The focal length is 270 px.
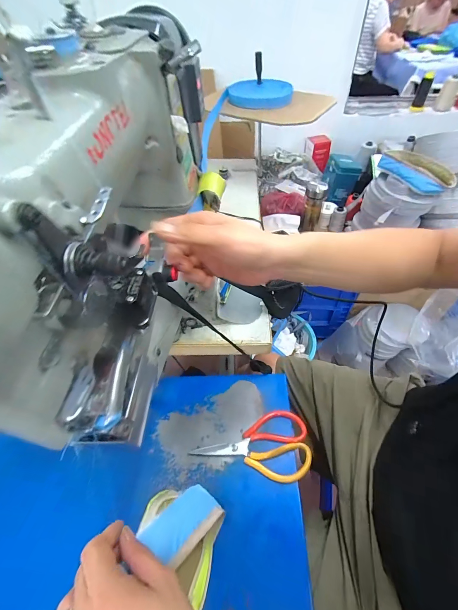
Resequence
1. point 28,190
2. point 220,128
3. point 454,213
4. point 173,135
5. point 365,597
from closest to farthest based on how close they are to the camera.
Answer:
point 28,190 → point 173,135 → point 365,597 → point 454,213 → point 220,128

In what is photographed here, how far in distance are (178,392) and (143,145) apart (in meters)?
0.418

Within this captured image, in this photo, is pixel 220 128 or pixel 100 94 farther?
pixel 220 128

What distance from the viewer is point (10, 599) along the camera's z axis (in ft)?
1.305

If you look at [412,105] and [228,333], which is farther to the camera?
[412,105]

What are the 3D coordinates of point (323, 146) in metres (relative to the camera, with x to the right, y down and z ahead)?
(0.401, -0.676, 1.095)

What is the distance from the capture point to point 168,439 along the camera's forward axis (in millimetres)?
488

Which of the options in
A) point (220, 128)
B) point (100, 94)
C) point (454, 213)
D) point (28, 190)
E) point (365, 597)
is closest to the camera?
point (28, 190)

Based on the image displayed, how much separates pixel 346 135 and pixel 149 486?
148.0 cm

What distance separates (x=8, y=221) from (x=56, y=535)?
52.6 centimetres

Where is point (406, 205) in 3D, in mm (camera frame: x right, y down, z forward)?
(536, -301, 771)

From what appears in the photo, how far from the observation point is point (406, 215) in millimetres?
788

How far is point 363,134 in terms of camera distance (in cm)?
120.0

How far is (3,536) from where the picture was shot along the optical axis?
1.442ft

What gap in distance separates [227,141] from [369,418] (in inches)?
45.77

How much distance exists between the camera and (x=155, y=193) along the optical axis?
1.193 feet

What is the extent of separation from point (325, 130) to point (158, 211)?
1.173m

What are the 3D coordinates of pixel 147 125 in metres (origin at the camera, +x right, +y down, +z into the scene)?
(-0.088, -0.195, 0.288)

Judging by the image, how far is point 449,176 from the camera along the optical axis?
769 mm

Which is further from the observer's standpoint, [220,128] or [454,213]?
[220,128]

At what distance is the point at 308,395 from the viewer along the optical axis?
596 millimetres

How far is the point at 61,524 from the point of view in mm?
449

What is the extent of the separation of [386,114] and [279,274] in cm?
132.9
